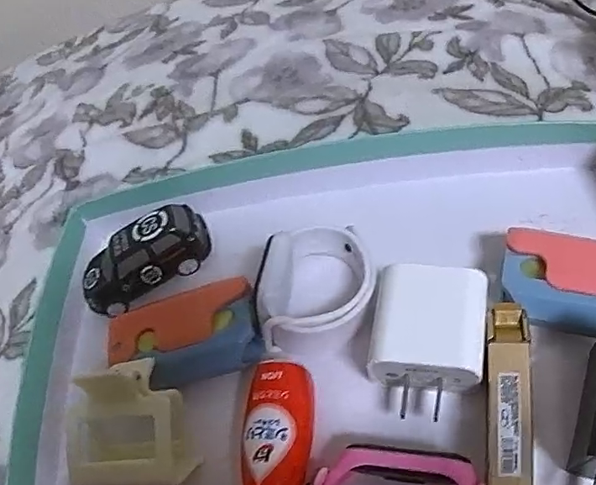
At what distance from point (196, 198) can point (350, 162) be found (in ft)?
0.276

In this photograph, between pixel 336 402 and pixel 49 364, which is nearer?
pixel 336 402

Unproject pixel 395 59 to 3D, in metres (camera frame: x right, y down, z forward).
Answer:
(0.062, -0.127, 0.333)

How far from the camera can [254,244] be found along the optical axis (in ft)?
0.859

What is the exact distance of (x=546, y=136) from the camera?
233 mm

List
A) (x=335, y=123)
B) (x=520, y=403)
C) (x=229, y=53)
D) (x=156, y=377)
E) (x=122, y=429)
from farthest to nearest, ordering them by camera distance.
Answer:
(x=229, y=53)
(x=335, y=123)
(x=156, y=377)
(x=122, y=429)
(x=520, y=403)

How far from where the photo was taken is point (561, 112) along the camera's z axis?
273 millimetres

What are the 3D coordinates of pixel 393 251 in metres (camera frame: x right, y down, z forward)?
(0.044, 0.004, 0.238)

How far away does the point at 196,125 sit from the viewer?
337 mm

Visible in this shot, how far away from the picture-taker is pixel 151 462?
175 mm

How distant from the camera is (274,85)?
34.5 cm

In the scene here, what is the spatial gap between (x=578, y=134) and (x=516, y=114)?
0.056 meters

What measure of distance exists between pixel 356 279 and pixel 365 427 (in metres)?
0.069

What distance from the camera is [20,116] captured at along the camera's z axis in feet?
1.488

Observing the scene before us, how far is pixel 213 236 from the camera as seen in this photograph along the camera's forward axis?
27.2cm

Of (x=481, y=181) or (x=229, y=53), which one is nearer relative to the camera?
(x=481, y=181)

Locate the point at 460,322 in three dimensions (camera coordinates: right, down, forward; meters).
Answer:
(0.059, 0.028, 0.179)

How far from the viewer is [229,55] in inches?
15.31

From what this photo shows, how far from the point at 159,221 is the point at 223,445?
112 mm

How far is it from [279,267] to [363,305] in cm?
3.7

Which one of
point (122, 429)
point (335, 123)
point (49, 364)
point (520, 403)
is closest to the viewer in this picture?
point (520, 403)

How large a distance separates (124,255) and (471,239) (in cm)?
16.6
